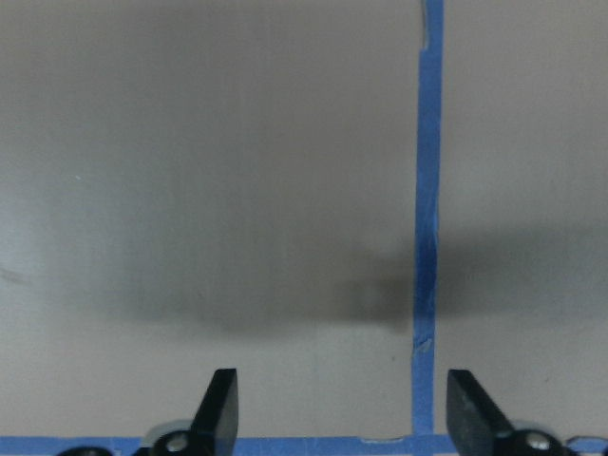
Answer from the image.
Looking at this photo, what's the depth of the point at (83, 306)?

20.1 cm

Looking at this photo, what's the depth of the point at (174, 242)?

19.7 cm

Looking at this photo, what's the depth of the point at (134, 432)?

21.0 cm

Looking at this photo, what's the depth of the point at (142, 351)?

20.4 cm

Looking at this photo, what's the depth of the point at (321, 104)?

18.9 cm

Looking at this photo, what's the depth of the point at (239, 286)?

20.0 cm

